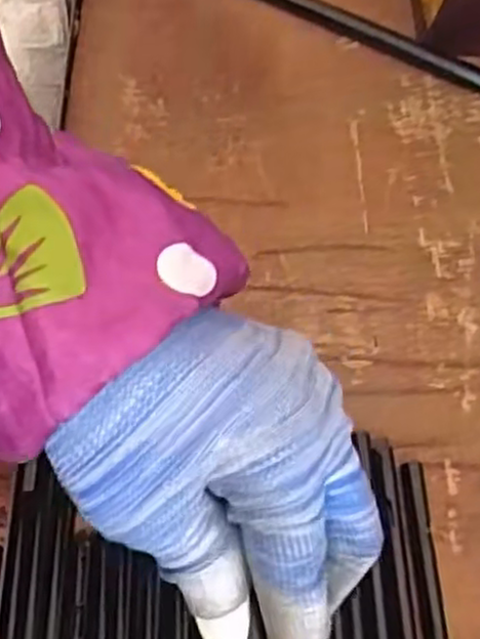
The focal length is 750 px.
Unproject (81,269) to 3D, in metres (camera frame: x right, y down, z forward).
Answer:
(-0.040, -0.012, 0.185)

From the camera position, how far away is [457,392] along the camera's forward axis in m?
0.351

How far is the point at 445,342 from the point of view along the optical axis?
1.183ft

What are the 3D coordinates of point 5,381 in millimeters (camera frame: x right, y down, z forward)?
(-59, 16, 185)

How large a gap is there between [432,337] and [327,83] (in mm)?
155

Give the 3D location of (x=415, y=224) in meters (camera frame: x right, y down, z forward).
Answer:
(0.087, -0.048, 0.389)

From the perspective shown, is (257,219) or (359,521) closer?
(359,521)

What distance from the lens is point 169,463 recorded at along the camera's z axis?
184 millimetres

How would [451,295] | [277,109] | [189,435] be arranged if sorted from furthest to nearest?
[277,109]
[451,295]
[189,435]

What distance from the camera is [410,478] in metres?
0.325

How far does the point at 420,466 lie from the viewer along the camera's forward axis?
328 mm

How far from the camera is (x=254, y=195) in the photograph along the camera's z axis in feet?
1.260

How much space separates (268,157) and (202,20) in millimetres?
98

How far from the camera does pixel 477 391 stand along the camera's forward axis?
35.1 centimetres

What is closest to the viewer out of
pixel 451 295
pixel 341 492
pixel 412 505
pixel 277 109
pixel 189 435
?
pixel 189 435

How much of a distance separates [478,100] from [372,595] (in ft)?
0.903

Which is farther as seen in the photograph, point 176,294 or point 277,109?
point 277,109

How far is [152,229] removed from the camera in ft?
0.649

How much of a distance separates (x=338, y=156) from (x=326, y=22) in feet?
0.294

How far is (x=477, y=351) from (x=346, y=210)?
0.093 metres

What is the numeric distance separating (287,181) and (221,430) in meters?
0.232

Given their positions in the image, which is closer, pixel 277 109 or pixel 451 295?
pixel 451 295

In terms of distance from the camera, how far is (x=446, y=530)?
321mm
